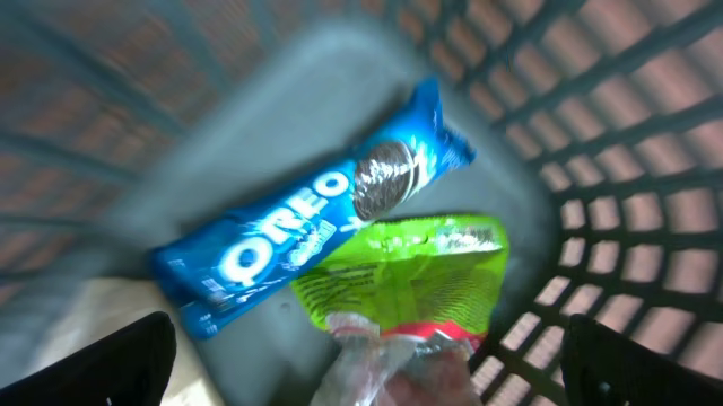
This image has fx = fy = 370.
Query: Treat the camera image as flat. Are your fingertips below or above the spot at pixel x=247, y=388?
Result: Above
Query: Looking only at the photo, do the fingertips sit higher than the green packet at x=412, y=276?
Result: No
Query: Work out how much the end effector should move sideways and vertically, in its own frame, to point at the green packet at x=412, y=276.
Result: Right: 3.1 cm, down: 6.7 cm
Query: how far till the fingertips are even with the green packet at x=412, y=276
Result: 11.3 cm
